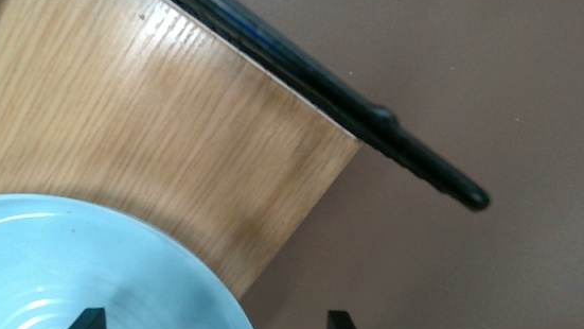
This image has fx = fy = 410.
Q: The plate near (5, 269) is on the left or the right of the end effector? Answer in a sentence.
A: For alignment with the plate near (5, 269), the direction of travel is left.
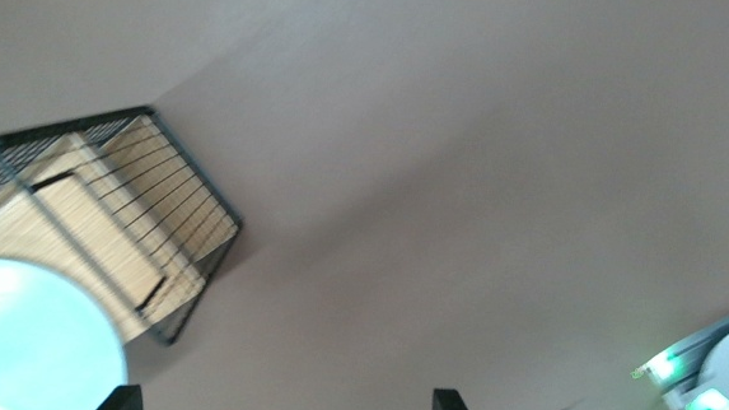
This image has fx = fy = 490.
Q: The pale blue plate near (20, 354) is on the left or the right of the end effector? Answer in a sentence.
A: For alignment with the pale blue plate near (20, 354), the direction of travel is left.
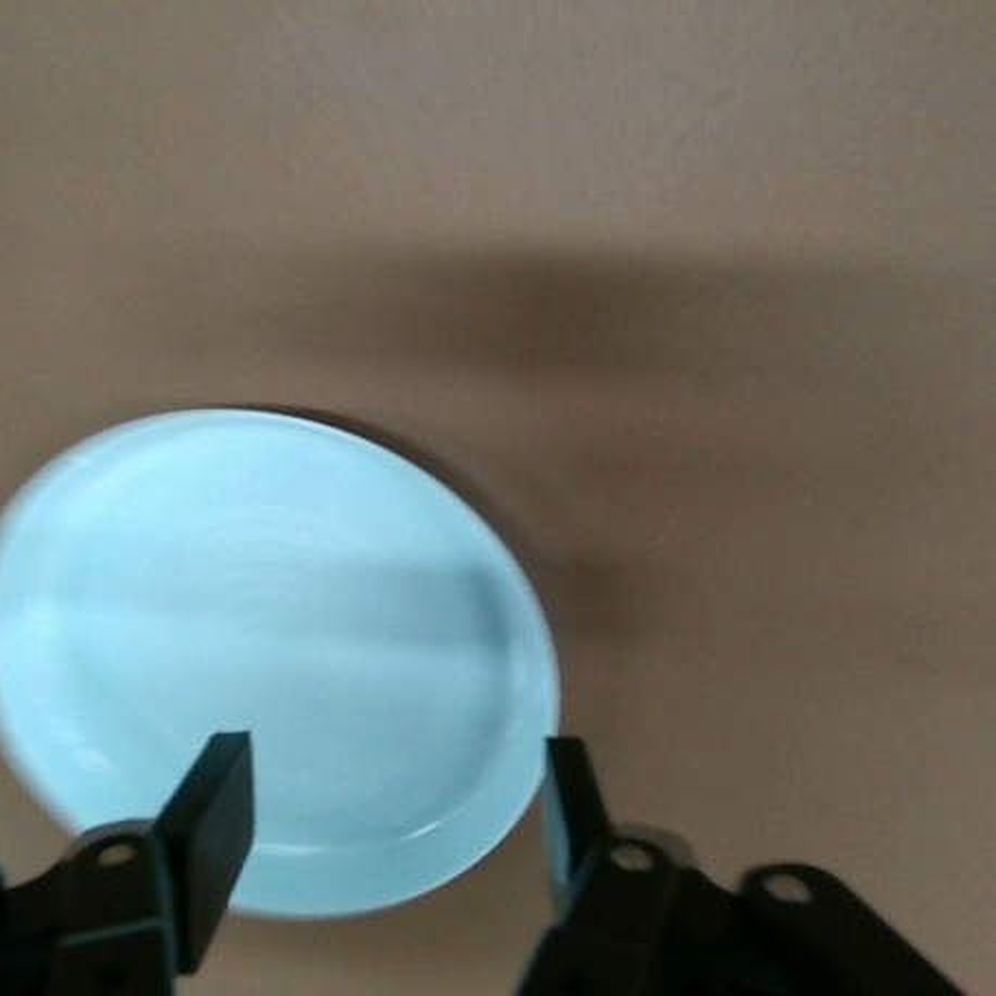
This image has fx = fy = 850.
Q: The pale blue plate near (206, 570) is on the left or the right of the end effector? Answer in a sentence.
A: For alignment with the pale blue plate near (206, 570), the direction of travel is left.
